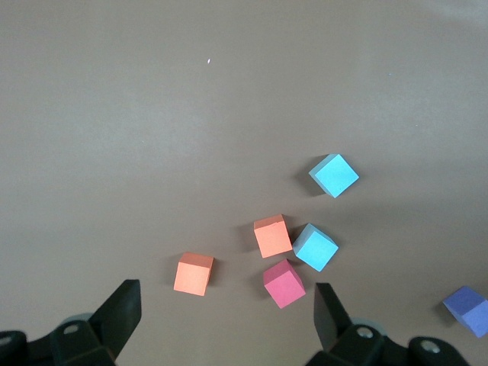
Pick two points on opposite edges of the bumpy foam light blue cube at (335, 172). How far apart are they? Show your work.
True span ≈ 6.4 cm
Opposite edges: (320, 186), (347, 163)
Span in the image = √((347 - 320)² + (186 - 163)²) = 35 px
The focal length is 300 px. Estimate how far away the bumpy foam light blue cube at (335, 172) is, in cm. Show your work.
Depth = focal length · true span / span in the image = 300 · 6.4 / 35 = 54.9 cm
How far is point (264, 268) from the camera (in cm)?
63.5
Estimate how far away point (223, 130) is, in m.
0.595
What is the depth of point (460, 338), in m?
0.653
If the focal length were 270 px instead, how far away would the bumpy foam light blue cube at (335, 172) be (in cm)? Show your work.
Depth = focal length · true span / span in the image = 270 · 6.4 / 35 = 49.4 cm
